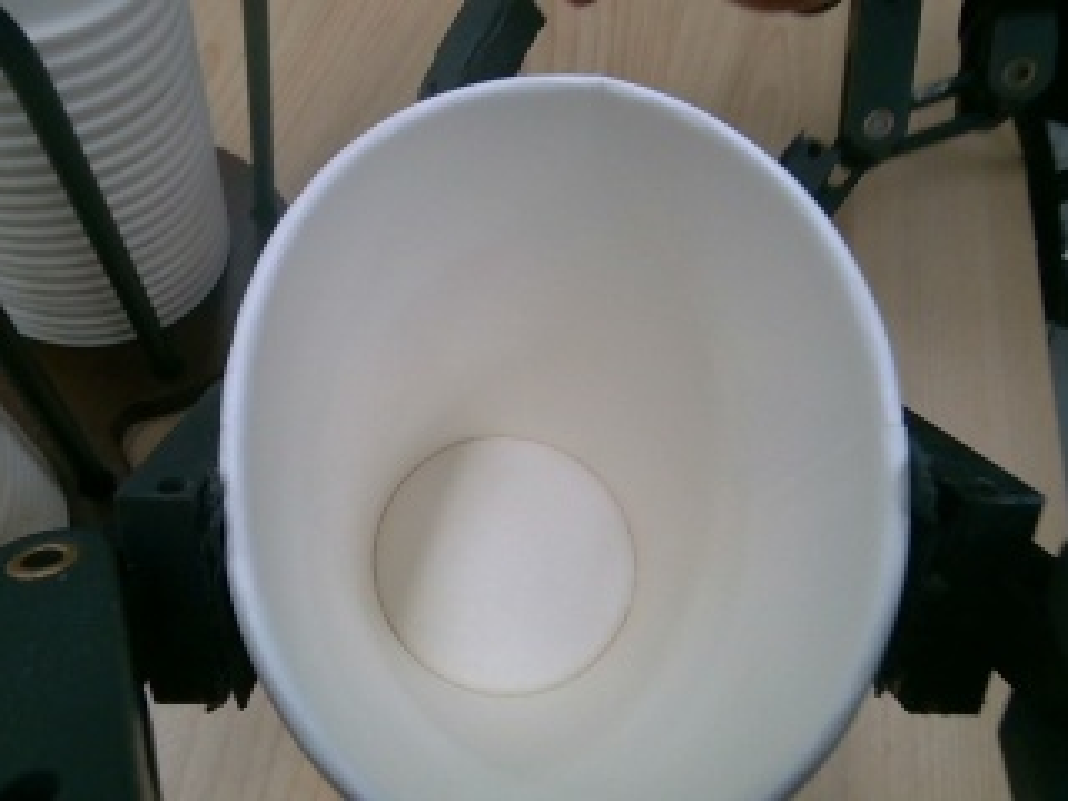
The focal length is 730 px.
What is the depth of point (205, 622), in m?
0.069
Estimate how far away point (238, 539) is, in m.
0.068
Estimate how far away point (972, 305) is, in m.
0.282
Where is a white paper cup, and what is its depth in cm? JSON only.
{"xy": [565, 445], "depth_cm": 13.6}
